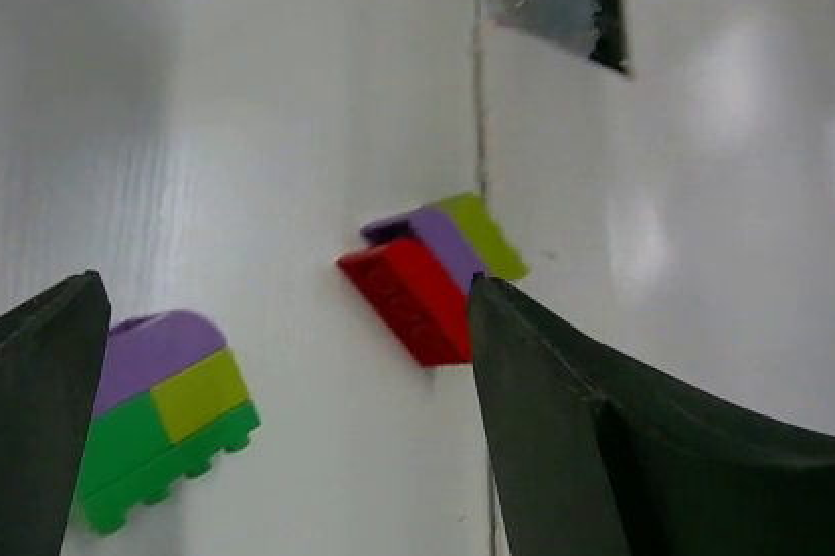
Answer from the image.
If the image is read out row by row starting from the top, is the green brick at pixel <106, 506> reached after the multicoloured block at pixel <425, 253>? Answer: yes
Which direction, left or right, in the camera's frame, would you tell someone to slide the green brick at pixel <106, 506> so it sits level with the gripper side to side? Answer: right
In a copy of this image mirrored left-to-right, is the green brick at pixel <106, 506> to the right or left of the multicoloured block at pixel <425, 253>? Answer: right
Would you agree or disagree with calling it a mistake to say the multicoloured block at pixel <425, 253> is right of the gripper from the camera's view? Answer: disagree
